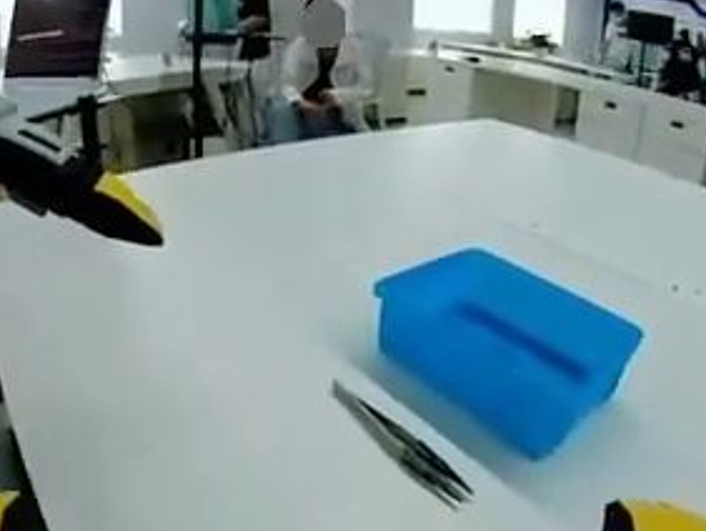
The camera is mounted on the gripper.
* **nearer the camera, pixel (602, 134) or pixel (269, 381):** pixel (269, 381)
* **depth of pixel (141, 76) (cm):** 209.2
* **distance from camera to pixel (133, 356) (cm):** 36.5
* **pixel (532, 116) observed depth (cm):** 339.0
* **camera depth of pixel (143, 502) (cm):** 24.9
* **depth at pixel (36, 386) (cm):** 32.0
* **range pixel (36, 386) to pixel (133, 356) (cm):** 7.8
